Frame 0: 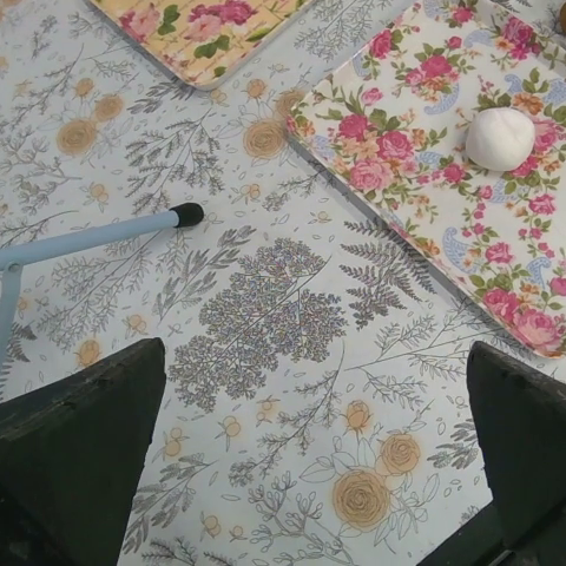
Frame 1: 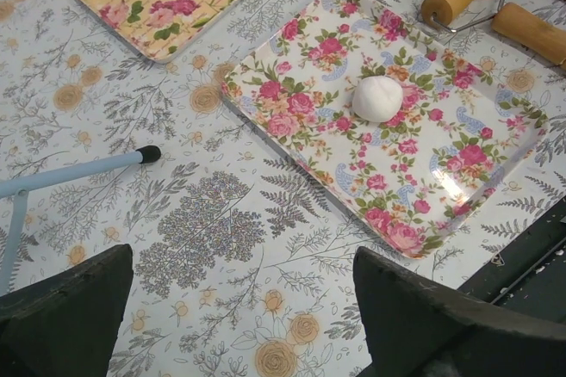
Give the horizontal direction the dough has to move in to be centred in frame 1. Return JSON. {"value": "left"}
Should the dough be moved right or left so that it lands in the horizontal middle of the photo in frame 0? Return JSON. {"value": "left"}
